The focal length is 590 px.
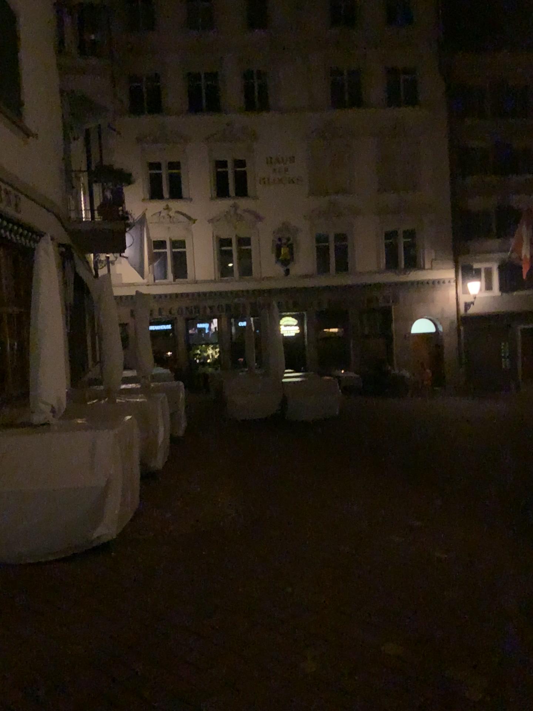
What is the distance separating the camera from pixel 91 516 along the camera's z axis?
4234 mm

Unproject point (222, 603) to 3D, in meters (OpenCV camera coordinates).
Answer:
(-0.26, 1.53, 3.54)

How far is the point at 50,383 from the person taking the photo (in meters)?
4.70

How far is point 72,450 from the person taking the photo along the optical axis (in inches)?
167

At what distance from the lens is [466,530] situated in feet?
16.1

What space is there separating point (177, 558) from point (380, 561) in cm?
146

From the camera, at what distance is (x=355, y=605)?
3545 millimetres

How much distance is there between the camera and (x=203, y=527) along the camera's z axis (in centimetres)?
494

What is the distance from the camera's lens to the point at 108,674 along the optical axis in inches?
109

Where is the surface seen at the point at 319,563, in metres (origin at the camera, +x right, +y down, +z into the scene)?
(0.38, 1.53, 4.19)

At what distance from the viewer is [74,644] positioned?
306 cm

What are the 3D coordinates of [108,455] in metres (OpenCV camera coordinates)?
(-1.14, 0.78, 4.27)

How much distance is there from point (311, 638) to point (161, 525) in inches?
85.6

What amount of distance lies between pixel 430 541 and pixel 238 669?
7.63 feet

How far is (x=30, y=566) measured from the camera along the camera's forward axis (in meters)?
4.07
